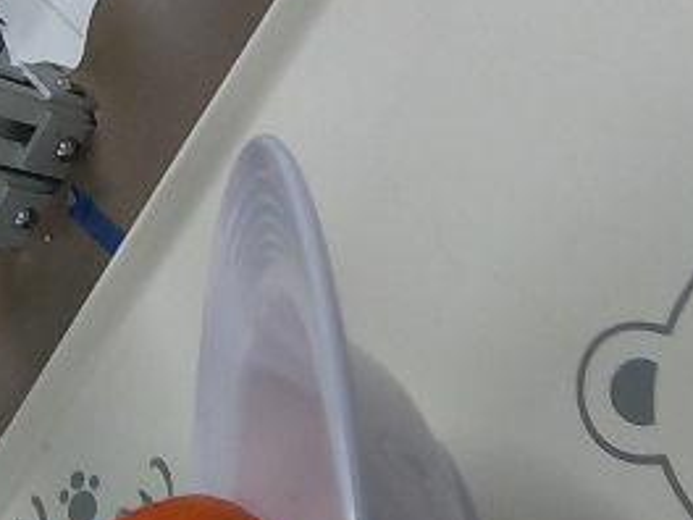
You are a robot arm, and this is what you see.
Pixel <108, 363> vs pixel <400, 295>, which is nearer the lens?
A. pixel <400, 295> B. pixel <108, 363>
A
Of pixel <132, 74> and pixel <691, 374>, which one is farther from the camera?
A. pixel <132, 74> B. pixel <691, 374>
A
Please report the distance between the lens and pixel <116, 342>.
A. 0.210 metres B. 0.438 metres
B
